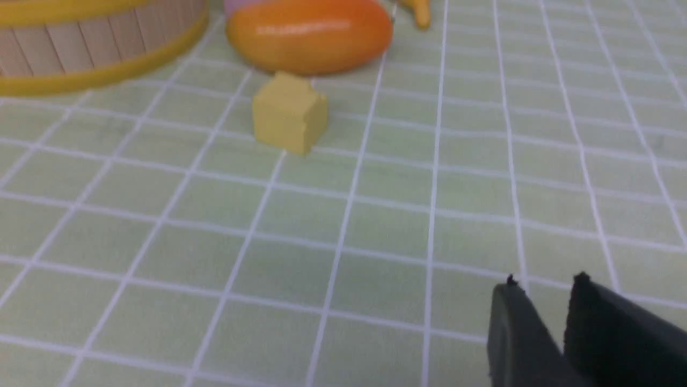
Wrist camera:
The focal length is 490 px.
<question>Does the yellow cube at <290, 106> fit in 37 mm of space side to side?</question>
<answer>no</answer>
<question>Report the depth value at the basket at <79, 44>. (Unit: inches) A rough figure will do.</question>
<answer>12 in or so.</answer>
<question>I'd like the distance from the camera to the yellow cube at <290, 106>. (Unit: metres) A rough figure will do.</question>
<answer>About 0.29 m from the camera.</answer>
